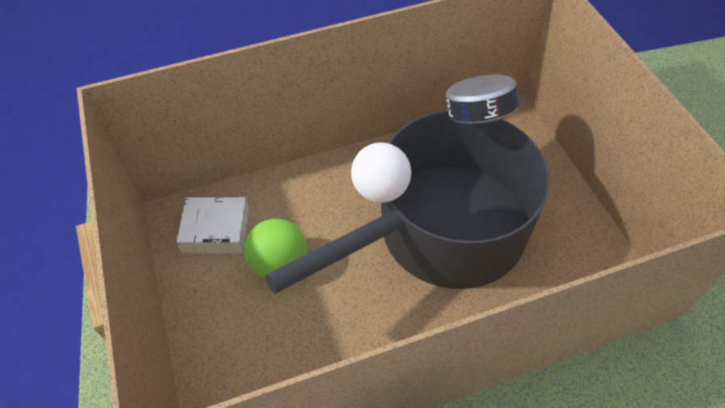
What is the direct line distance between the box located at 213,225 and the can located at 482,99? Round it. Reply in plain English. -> The direct distance between the box located at 213,225 and the can located at 482,99 works out to 37 cm.
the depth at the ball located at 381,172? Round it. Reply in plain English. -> The ball located at 381,172 appears at a camera distance of 65 cm.
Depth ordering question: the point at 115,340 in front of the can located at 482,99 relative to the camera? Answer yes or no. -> yes
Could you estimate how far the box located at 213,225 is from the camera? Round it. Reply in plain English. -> Judging by eye, the box located at 213,225 is 80 cm from the camera.
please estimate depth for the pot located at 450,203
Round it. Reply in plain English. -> The pot located at 450,203 lies at roughly 83 cm from the camera.
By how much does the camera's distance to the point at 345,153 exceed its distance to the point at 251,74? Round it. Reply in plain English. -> Compared with the point at 251,74, the point at 345,153 is farther from the lens by 16 cm.
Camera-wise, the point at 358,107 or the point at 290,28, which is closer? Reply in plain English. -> Depth-wise, of the point at 358,107 and the point at 290,28, the nearer is the point at 358,107.
